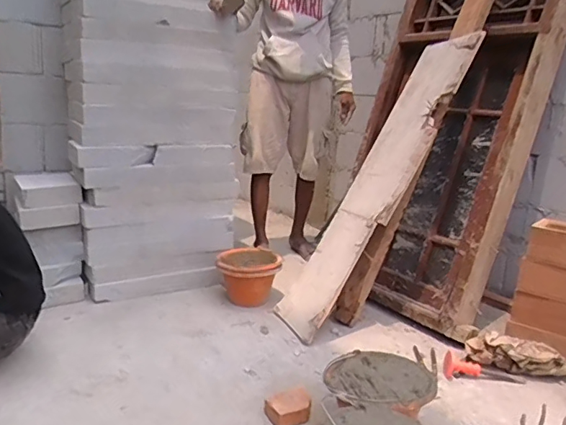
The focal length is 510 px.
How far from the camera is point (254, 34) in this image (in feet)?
7.519

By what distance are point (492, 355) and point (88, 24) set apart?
5.618 ft

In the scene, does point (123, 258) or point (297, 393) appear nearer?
point (297, 393)

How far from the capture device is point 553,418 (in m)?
1.304

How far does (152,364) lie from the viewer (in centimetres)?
150.2

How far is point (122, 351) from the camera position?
5.161ft

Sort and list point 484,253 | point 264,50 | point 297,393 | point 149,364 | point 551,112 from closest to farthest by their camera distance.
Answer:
point 297,393 → point 149,364 → point 484,253 → point 551,112 → point 264,50

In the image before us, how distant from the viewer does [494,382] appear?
1492 mm

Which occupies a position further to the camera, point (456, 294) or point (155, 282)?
point (155, 282)

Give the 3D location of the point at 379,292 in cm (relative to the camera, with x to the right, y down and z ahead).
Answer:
(38.3, 32.0, 202.4)

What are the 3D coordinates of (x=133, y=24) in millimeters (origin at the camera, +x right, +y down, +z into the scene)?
(-539, -677, 1834)

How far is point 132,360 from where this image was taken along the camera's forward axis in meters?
1.521

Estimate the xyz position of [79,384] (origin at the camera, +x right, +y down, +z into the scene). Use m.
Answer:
(-0.561, 0.474, 1.403)

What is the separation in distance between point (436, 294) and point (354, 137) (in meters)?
1.148

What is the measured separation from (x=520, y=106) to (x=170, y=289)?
1.479 meters

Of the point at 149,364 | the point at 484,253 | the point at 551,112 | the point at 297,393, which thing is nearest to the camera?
the point at 297,393

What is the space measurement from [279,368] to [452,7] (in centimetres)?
158.5

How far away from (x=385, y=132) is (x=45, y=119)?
4.557 feet

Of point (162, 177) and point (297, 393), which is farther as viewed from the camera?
point (162, 177)

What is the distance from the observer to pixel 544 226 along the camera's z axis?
5.347 ft

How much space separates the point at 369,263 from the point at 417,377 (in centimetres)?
65.6

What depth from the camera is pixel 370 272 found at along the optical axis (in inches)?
71.94

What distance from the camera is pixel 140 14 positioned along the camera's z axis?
1.833 m
